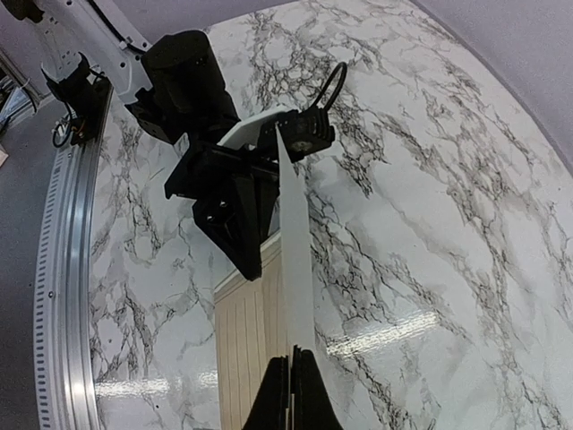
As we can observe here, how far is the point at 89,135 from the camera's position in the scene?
1.669ft

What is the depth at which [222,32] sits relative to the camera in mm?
590

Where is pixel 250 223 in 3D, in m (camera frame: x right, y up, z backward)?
(-0.022, -0.008, -0.237)

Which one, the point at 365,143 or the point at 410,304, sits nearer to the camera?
the point at 410,304

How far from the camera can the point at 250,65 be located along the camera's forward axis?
50.7cm

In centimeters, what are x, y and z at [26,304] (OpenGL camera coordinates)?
(-40.6, -14.6, -36.6)

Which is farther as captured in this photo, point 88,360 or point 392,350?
point 88,360

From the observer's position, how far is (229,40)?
0.57 m

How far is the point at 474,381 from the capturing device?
235 millimetres

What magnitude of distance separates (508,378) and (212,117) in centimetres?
40.2

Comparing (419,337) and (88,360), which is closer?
(419,337)

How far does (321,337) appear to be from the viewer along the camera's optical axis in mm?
288

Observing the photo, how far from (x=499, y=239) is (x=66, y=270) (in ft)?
1.90

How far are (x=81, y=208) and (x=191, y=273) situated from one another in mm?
244

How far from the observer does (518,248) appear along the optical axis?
28.5 centimetres

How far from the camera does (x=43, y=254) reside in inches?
15.84

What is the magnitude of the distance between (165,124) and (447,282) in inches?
13.68
